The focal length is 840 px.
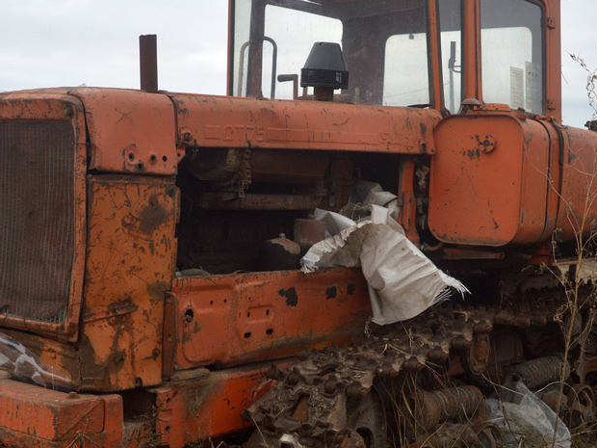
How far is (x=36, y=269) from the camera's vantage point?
3.35 m

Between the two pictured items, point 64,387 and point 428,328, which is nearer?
point 64,387

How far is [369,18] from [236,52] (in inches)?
36.3

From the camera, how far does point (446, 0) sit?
14.8ft

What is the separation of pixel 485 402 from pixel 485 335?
40 centimetres

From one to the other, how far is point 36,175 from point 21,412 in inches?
36.4

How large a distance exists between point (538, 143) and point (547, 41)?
1.49 metres

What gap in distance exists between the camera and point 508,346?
497cm

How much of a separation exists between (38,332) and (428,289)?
1706mm

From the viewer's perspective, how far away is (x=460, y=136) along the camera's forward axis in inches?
172

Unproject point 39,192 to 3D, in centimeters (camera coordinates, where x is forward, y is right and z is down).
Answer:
(333, -102, -13)

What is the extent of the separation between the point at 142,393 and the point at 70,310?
0.45m

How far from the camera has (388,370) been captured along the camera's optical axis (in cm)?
354

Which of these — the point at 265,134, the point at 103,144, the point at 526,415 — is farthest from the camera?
the point at 526,415

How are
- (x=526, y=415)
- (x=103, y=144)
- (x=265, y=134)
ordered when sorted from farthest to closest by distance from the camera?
1. (x=526, y=415)
2. (x=265, y=134)
3. (x=103, y=144)

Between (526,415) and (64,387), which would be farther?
(526,415)

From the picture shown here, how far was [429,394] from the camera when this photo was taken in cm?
405

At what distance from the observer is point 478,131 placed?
170 inches

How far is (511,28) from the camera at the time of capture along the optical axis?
5127 mm

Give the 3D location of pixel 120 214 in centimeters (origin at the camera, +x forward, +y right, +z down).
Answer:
(324, -68, -4)

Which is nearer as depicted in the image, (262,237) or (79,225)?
(79,225)

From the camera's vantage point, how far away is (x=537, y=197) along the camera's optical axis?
4295mm

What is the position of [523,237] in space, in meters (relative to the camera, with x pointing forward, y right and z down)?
(4.26, 1.13, 0.07)
